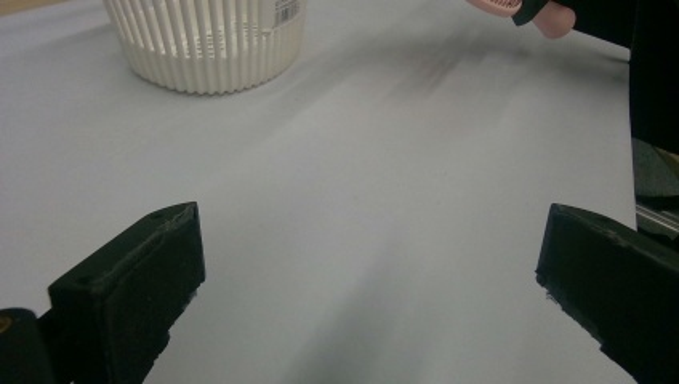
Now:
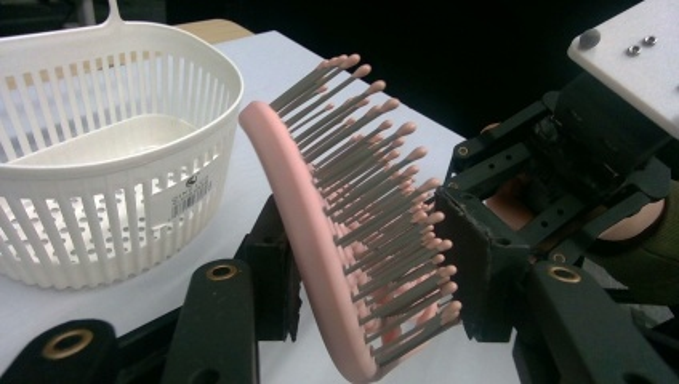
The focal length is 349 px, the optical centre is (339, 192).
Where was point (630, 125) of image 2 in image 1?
out of view
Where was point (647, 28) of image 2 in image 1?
out of view
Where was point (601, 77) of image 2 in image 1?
out of view
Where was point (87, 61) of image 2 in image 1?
out of view
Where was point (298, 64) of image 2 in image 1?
out of view
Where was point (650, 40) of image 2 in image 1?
out of view
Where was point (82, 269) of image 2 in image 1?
[215, 68]
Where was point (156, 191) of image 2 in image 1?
out of view
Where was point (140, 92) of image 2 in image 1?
out of view
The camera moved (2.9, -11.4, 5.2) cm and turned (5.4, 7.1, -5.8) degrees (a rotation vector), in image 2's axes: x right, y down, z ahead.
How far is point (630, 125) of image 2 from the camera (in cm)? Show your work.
Same point in image 1: out of view, so can't triangulate
Depth by eye ≈ 14.0 cm
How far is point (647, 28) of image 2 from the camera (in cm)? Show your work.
Same point in image 1: out of view, so can't triangulate
Depth by eye ≈ 13.1 cm
